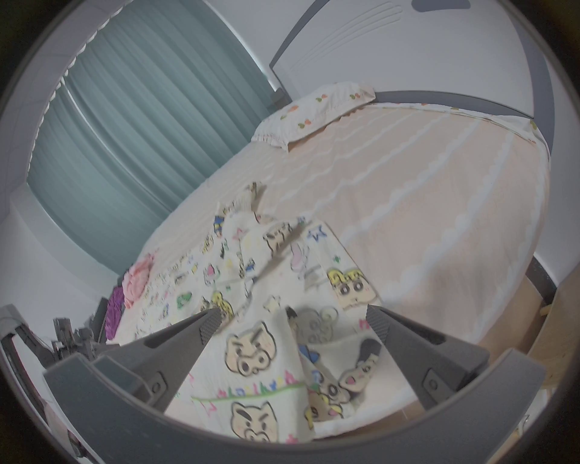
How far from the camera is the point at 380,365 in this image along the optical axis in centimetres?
8.5

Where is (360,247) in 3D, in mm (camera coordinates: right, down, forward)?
(73, 16, 154)

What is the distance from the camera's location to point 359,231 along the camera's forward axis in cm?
16.5

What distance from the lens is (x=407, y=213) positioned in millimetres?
148

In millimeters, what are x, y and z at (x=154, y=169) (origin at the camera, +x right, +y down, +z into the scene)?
(-1355, -626, 1192)

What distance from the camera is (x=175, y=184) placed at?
4.445ft

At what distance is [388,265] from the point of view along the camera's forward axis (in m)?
0.128

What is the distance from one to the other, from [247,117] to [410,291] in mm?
1735

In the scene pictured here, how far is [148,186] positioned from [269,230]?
184.5cm

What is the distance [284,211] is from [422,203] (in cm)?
20.0

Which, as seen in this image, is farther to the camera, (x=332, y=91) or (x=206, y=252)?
(x=332, y=91)

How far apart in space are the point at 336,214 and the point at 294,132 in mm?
368

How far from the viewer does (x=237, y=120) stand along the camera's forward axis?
1269 mm

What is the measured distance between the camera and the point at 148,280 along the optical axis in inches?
19.10

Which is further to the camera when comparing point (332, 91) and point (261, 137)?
point (261, 137)

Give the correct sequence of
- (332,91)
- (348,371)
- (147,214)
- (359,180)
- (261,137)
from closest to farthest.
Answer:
(348,371) → (359,180) → (332,91) → (261,137) → (147,214)

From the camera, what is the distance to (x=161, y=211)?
143.0cm

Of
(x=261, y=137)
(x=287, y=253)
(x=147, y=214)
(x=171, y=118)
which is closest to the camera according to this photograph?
(x=287, y=253)

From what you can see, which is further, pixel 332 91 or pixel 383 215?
pixel 332 91

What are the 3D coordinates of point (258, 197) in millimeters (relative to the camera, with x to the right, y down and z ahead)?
(-71, -78, 343)

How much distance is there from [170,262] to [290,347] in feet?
1.696

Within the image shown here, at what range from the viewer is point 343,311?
0.390ft

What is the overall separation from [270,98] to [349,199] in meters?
1.671
